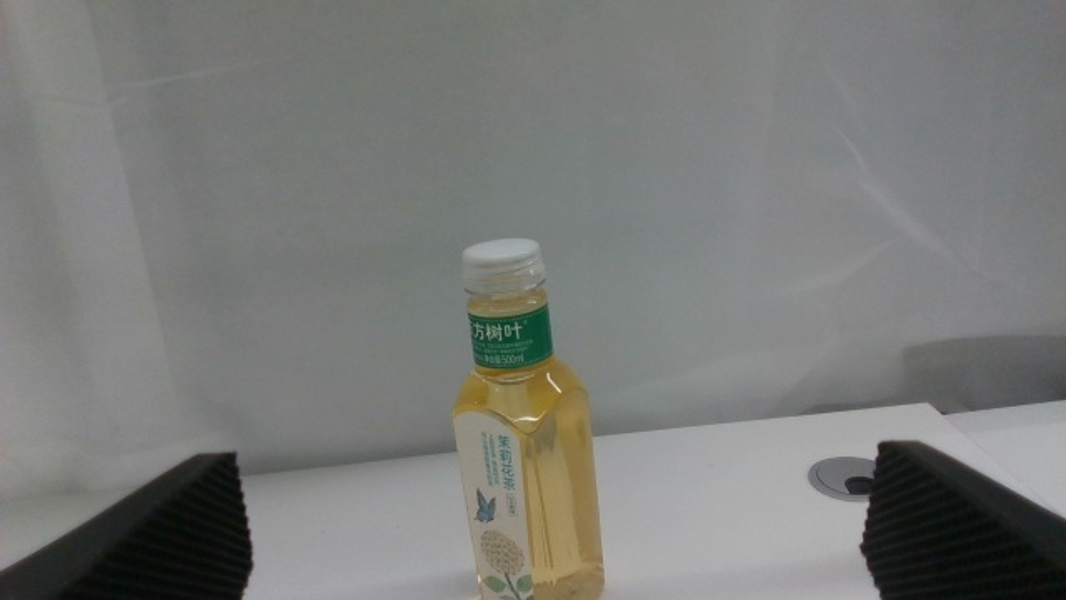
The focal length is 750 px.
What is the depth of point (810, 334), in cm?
62.0
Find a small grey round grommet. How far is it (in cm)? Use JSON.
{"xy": [838, 475], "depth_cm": 50.7}
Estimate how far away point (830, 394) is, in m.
0.640
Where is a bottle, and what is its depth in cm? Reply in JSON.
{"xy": [520, 414], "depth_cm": 35.5}
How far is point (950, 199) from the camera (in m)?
0.592
